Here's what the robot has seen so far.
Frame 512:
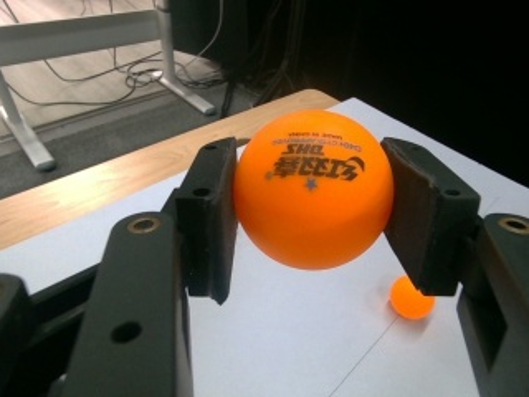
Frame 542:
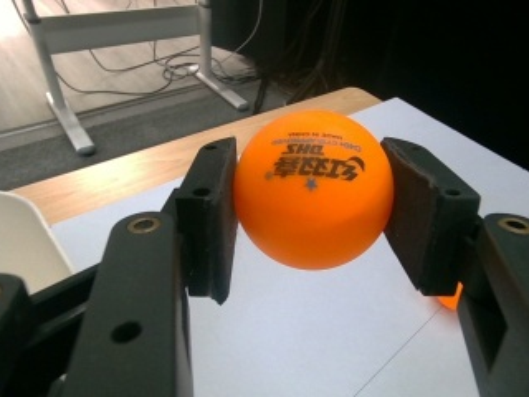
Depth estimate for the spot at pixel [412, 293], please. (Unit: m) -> 0.35
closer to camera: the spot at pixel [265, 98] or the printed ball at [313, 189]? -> printed ball at [313, 189]
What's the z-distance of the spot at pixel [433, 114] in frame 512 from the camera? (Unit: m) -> 1.28
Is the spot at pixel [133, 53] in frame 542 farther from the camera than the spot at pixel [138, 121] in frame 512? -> Yep
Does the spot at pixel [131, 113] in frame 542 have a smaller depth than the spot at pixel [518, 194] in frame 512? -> Nope
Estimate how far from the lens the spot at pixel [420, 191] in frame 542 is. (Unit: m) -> 0.08
